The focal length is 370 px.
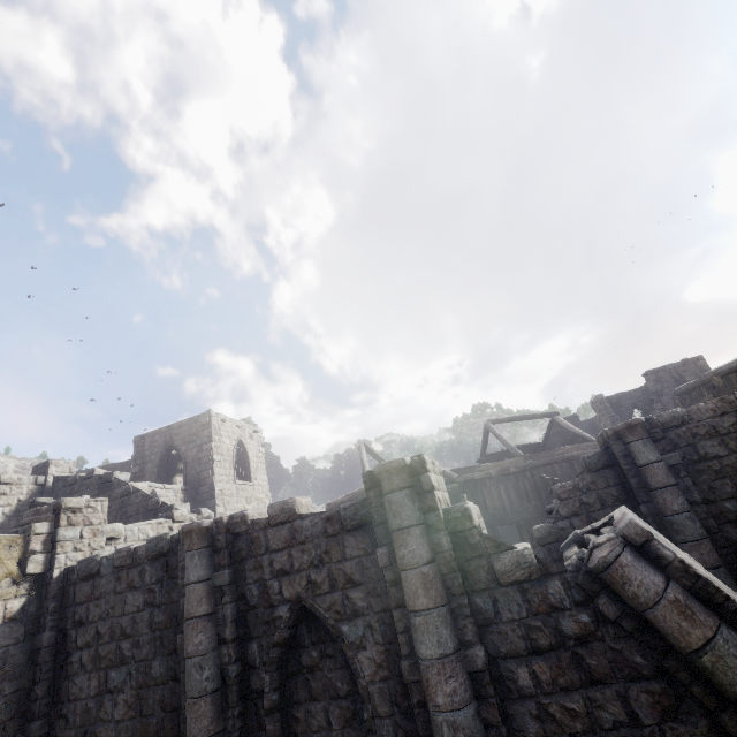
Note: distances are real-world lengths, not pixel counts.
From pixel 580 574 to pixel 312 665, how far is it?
5100 mm

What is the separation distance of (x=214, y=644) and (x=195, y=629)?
0.48 m

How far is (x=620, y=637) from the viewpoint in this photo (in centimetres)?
532

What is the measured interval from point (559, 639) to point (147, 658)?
8230 millimetres

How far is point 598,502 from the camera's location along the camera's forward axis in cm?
1002

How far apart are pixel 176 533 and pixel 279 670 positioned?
3.75 meters

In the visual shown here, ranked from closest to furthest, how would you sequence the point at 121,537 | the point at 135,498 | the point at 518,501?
the point at 121,537 < the point at 135,498 < the point at 518,501

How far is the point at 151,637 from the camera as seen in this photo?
8023 millimetres

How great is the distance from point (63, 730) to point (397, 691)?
784 cm

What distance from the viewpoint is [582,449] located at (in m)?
21.2

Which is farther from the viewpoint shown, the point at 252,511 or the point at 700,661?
the point at 252,511

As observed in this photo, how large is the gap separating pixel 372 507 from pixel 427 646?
7.39 feet

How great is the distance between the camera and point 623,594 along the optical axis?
205 inches

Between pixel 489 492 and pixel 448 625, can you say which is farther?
pixel 489 492

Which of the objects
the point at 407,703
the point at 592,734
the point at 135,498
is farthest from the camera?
the point at 135,498

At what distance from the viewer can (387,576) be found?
6457mm

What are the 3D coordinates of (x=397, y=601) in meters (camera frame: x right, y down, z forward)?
(0.50, 3.97, 6.27)

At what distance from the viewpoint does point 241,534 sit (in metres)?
8.02

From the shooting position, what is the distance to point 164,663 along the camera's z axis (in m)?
7.73

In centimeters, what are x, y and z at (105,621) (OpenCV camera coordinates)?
(-613, 588, 858)

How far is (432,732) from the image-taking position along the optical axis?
5.46 m

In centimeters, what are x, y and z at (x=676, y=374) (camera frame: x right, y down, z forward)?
(2217, 46, 2652)

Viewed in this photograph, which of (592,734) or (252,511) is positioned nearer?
(592,734)
